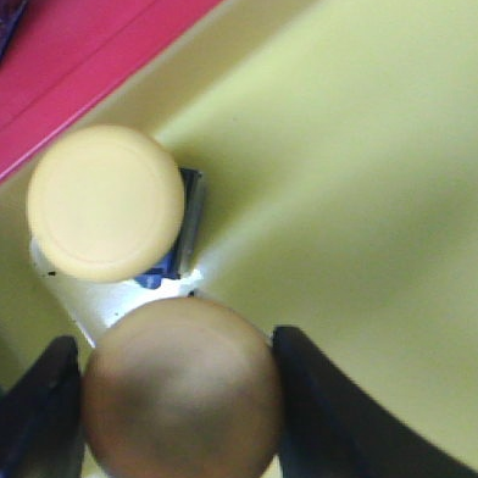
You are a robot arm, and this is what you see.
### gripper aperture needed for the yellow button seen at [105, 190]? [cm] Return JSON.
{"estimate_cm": 3.8}

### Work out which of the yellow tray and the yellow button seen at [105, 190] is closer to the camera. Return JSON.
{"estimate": "yellow button"}

